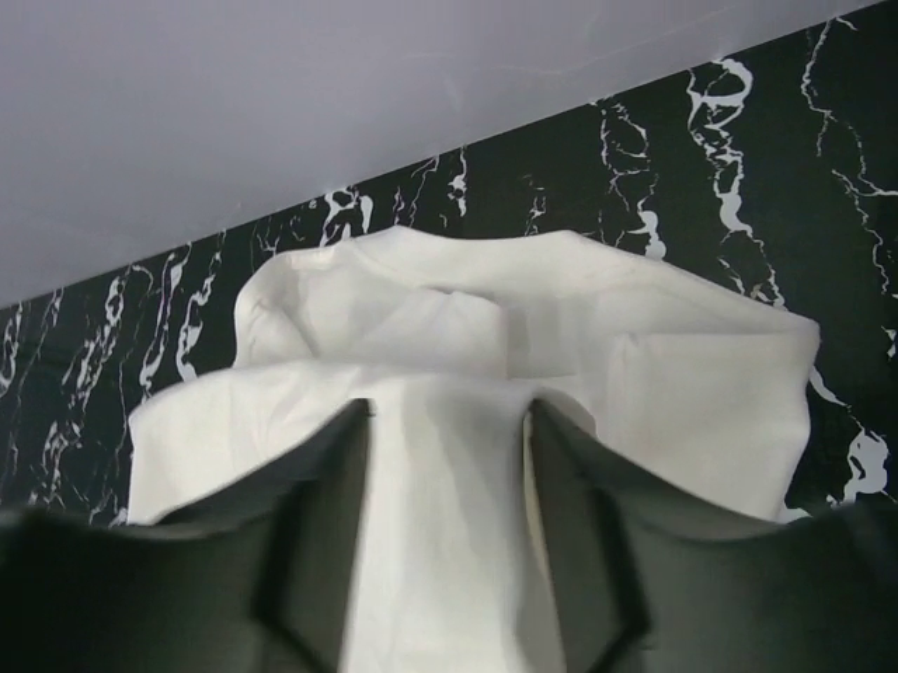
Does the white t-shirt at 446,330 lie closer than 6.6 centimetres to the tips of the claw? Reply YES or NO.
NO.
